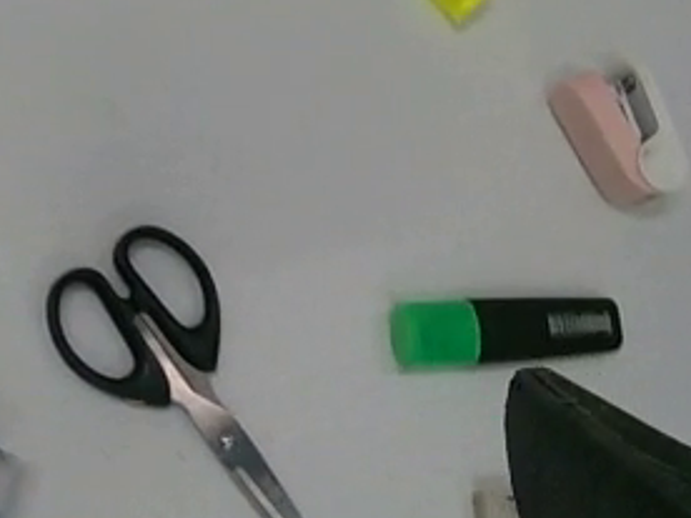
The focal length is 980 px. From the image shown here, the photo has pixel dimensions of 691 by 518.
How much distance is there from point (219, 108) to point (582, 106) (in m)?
0.160

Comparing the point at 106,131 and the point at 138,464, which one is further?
the point at 106,131

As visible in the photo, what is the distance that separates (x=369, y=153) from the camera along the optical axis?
41.6cm

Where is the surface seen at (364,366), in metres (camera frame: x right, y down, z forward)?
(0.007, 0.043, 0.393)

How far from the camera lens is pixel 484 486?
1.316ft

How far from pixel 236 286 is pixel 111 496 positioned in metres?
0.093

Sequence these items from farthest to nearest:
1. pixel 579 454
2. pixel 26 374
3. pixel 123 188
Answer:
pixel 123 188, pixel 26 374, pixel 579 454

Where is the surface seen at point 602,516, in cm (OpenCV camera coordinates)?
(2.9, 2.9, 11.3)

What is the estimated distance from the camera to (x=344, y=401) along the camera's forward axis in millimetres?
386

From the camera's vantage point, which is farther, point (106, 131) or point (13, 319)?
point (106, 131)

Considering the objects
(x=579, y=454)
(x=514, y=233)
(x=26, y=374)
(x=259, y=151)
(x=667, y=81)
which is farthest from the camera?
(x=667, y=81)

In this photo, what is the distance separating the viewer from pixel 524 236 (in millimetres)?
435

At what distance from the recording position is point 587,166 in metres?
0.452

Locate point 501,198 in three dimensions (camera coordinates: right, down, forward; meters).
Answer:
(0.067, -0.026, 0.436)

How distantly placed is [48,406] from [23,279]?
0.157ft

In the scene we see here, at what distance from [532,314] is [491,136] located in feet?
0.272

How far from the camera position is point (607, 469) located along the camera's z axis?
0.364ft

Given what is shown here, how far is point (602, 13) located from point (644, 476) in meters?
0.414

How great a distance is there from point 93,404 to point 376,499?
0.380 feet

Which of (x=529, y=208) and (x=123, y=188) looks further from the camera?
(x=529, y=208)

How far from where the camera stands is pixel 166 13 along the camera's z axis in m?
0.396

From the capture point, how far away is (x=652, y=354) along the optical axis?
1.464 ft

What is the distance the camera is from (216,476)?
0.360 metres
